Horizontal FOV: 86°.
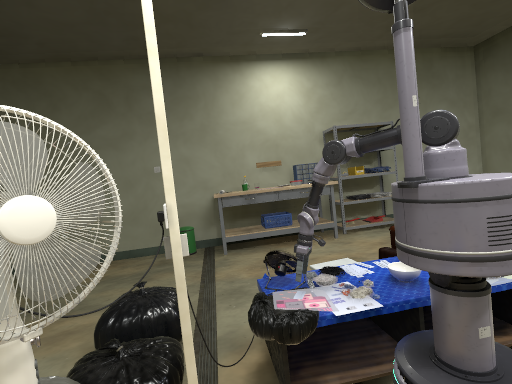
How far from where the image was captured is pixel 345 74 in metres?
4.46

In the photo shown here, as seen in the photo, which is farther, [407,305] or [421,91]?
[421,91]

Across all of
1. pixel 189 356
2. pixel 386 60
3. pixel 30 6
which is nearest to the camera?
pixel 189 356

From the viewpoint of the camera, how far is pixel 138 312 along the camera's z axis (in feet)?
5.17

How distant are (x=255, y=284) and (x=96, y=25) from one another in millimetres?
3294

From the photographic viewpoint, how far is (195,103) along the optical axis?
13.453 feet

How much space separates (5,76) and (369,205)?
562.3 centimetres

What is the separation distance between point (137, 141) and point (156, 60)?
131.45 inches

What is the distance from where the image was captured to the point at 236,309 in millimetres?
2032

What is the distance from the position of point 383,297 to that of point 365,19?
12.092 ft

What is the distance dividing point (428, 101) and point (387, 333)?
4.57 metres

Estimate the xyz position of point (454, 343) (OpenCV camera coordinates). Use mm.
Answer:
(612, 467, 848)

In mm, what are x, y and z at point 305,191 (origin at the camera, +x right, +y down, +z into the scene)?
(677, -7, 3766)

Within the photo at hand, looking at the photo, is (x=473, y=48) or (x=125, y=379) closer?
(x=125, y=379)

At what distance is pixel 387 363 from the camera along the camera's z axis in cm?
122.9

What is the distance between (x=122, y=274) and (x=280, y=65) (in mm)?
3682

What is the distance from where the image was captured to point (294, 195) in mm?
3743

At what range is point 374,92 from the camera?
4541 millimetres

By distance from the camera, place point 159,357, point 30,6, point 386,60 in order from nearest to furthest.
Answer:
point 159,357
point 30,6
point 386,60

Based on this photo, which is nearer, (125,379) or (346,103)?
(125,379)

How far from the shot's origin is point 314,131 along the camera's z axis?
439.8 centimetres

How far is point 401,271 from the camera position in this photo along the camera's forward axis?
4.282 ft

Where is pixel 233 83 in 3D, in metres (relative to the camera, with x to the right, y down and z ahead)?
(-0.342, -1.648, 4.180)
